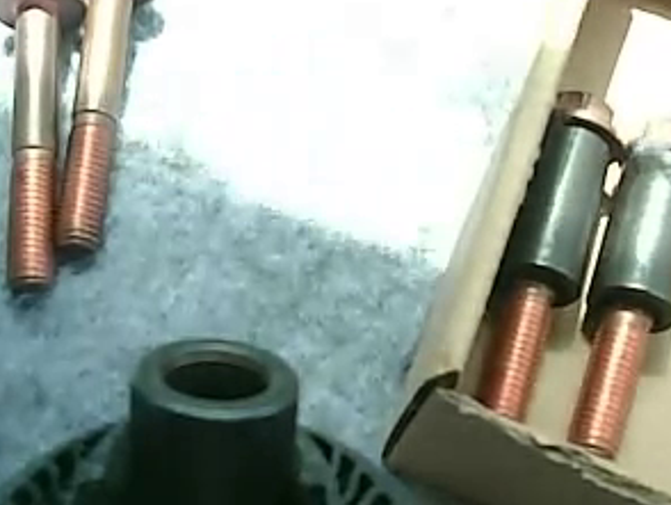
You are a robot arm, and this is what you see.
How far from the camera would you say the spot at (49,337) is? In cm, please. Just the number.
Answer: 19.8
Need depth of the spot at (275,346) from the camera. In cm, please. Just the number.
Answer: 20.4
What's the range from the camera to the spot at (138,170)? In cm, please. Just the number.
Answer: 21.8
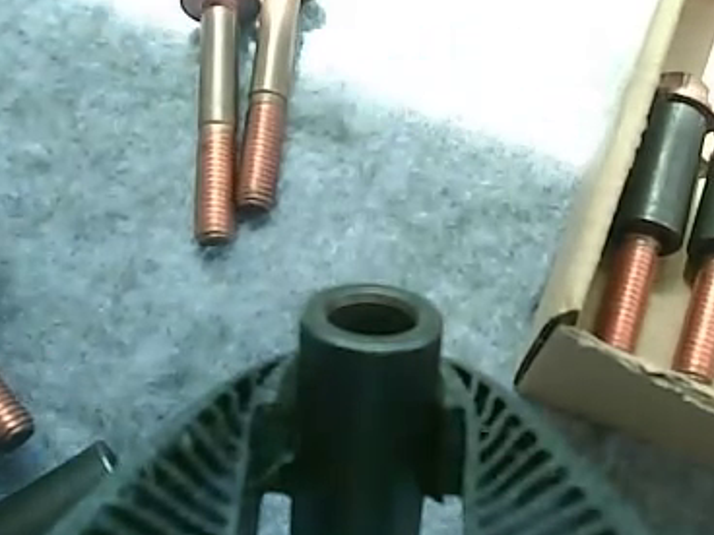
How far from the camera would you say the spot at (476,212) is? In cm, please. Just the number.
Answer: 21.3
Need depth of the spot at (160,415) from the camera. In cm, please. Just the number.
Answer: 19.3
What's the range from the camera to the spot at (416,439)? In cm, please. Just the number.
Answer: 11.4
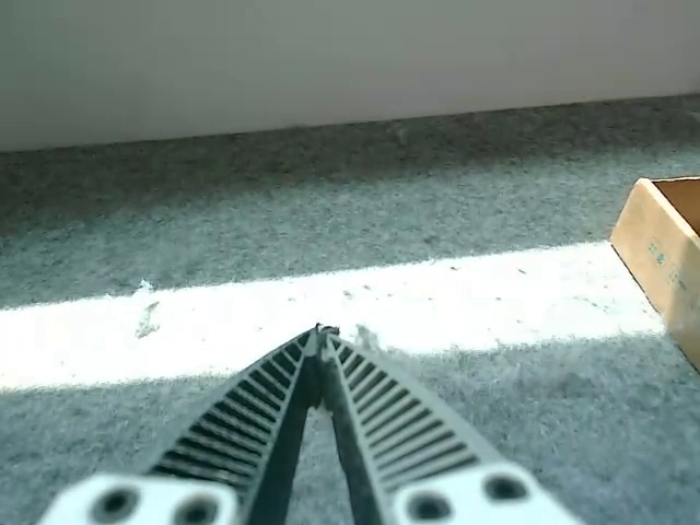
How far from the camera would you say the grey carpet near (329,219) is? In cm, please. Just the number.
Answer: 35.6
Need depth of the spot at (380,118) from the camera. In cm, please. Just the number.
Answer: 46.3
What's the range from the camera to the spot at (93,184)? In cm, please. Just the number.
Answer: 39.3
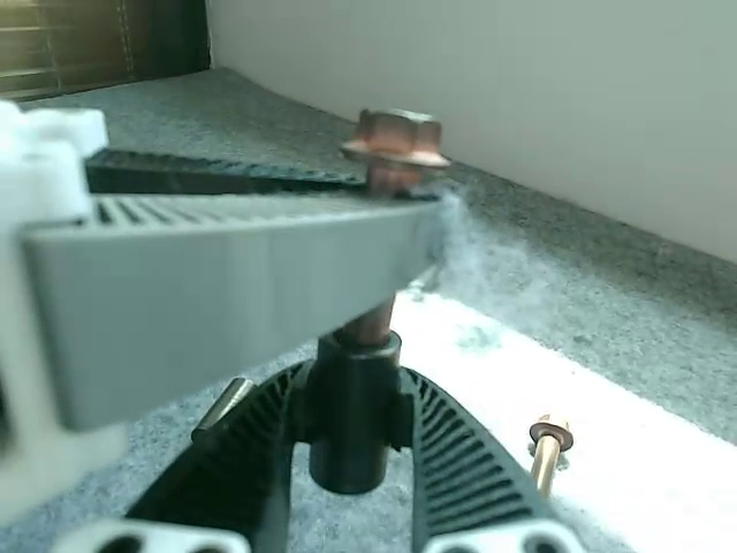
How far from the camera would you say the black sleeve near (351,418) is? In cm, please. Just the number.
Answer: 11.2
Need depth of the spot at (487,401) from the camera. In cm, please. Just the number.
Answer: 27.0
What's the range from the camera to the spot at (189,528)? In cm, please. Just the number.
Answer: 7.5
